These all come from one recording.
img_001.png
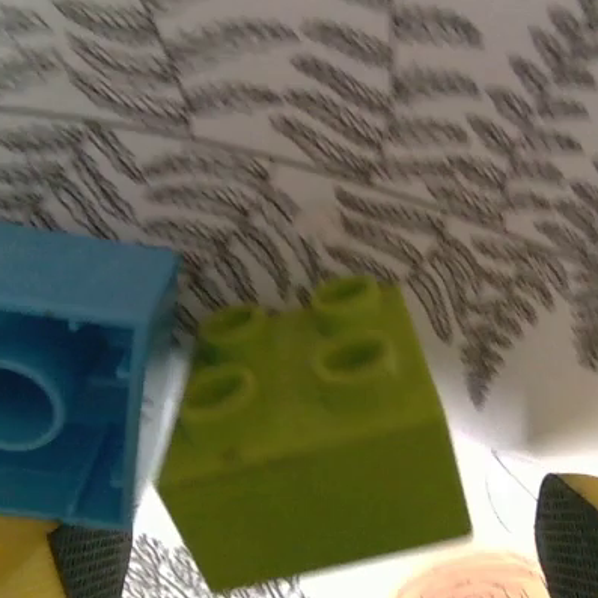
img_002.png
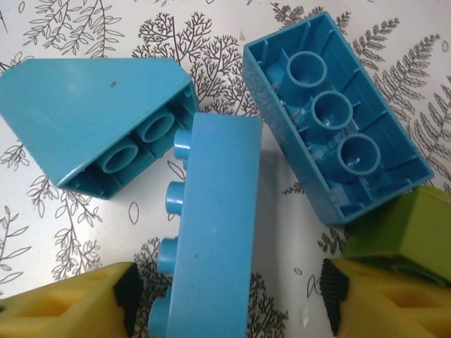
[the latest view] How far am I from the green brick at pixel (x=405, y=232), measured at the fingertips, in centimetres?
5.4

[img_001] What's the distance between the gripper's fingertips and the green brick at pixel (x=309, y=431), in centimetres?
3.8

